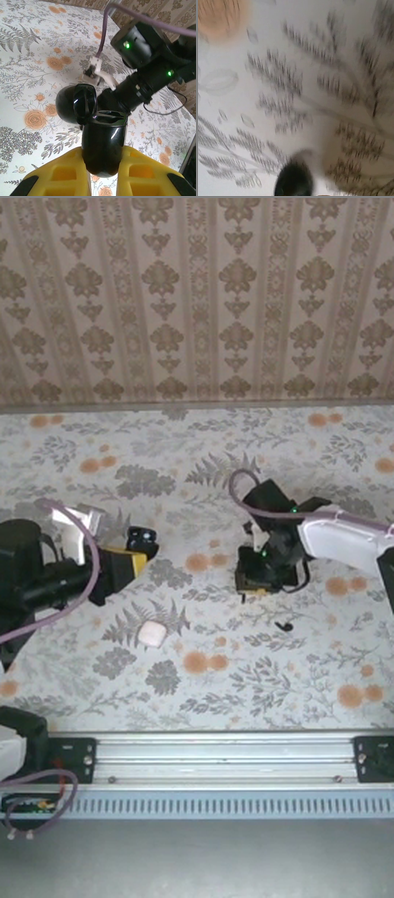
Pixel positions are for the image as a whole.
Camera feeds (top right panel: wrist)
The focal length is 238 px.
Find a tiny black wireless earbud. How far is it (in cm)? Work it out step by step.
Pixel: (294, 180)
Edge pixels: (276, 184), (311, 195)
Span in pixels = √((311 - 276)² + (195 - 184)²) = 37 px
True span ≈ 1.7 cm
Distance = focal length · true span / span in pixels = 238 · 1.7 / 37 = 10.9 cm
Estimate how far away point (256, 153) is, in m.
0.11
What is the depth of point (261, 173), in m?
0.12
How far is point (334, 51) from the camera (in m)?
0.08
